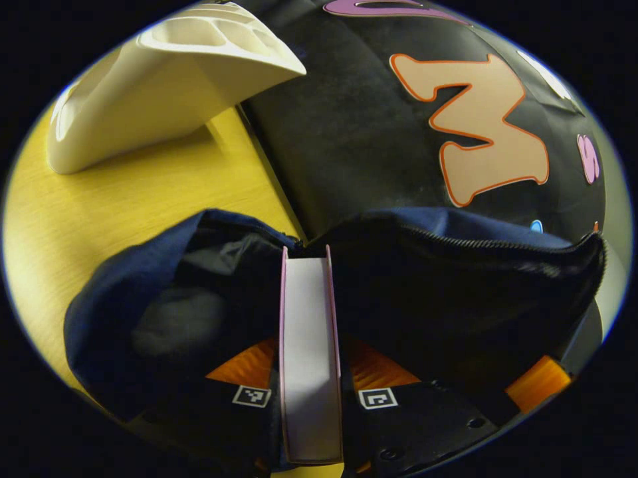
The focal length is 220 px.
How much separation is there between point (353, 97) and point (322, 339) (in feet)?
1.220

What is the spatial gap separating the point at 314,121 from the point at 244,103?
174 mm

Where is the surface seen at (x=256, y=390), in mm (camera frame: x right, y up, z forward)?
(-25, -70, 64)

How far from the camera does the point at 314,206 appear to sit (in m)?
0.405

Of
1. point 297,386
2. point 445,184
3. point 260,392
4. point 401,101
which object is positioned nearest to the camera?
point 260,392

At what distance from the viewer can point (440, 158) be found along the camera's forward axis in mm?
293

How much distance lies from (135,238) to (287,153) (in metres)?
0.309

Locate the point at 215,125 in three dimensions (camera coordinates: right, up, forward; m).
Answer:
(-0.170, 0.216, 0.275)

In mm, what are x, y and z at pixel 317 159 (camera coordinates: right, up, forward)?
(-3, 162, 356)

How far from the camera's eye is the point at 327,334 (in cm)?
10.9

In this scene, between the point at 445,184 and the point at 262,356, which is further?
the point at 445,184

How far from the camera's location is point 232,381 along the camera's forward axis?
70 mm

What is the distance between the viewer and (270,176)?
1.302ft

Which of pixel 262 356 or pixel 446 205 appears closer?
pixel 262 356

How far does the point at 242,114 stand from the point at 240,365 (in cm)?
46.3

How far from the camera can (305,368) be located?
0.307 feet

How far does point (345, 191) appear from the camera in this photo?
371 millimetres

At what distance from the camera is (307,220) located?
42.9cm

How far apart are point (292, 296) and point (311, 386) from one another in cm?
6.3

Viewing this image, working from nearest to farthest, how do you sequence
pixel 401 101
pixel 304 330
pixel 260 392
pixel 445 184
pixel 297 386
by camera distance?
pixel 260 392
pixel 297 386
pixel 304 330
pixel 401 101
pixel 445 184

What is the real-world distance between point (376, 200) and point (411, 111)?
19.0 centimetres

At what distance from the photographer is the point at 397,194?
0.345m
